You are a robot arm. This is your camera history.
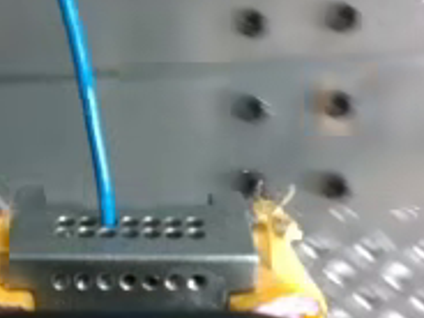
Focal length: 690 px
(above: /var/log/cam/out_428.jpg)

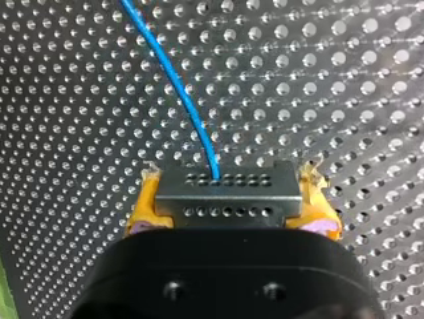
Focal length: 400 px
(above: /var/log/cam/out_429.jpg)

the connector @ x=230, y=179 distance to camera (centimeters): 12.5
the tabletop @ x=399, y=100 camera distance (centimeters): 26.7
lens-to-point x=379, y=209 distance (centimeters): 30.1
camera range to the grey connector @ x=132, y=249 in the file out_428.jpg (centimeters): 11.5
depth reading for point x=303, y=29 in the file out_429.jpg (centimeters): 27.7
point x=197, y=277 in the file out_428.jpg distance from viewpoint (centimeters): 11.7
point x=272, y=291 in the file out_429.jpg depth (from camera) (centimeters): 7.3
